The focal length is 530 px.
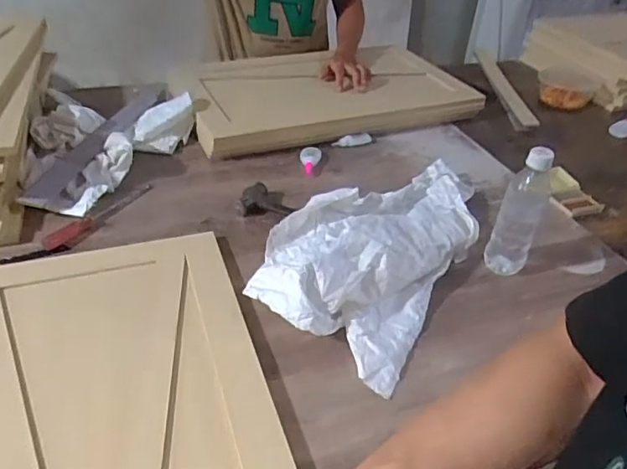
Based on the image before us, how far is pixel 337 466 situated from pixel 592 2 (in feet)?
7.623

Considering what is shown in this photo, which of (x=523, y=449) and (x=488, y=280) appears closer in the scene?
(x=523, y=449)

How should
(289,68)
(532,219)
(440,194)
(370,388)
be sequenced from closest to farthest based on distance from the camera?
(370,388) → (532,219) → (440,194) → (289,68)

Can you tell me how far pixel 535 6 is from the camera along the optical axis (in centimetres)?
215.8

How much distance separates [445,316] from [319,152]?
48.0 centimetres

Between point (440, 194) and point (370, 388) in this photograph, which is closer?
point (370, 388)

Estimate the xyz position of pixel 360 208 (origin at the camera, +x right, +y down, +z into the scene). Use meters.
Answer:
(0.082, -0.046, 0.913)

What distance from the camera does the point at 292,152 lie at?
109.2cm

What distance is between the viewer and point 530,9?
7.126ft

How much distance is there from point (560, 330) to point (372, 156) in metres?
0.762

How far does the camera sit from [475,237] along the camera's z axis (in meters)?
0.821

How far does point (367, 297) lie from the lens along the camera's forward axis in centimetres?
68.1

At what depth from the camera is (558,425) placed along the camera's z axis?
367mm

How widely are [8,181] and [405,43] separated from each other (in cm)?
221.9

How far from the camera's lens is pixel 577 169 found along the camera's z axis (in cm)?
109.1

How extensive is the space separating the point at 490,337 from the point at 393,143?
57.7cm

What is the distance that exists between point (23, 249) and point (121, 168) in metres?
0.220

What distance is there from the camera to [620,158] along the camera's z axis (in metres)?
1.144

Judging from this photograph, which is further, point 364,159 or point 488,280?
point 364,159

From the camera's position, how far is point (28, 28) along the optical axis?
3.761 feet

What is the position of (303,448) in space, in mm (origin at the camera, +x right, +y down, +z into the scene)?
(-10, 230, 566)

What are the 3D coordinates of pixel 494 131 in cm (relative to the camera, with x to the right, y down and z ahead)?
(41.8, -23.7, 122.0)

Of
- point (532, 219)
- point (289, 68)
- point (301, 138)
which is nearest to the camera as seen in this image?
point (532, 219)
